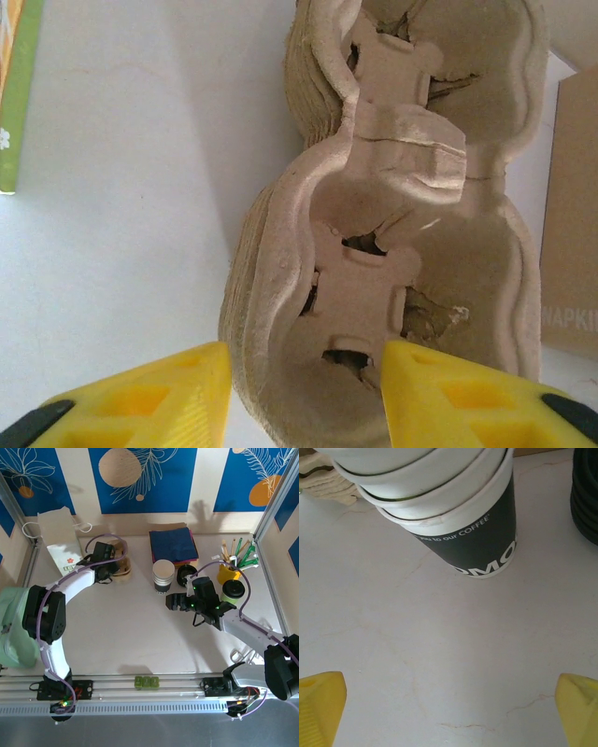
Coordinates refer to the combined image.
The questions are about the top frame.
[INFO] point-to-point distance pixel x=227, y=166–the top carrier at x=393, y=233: 87 millimetres
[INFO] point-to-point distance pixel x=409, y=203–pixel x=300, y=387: 75 millimetres
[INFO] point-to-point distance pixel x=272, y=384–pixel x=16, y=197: 133 millimetres
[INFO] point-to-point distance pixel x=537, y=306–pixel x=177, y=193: 156 millimetres
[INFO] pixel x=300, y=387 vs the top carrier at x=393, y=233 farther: the top carrier at x=393, y=233
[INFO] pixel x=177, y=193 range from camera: 174 millimetres
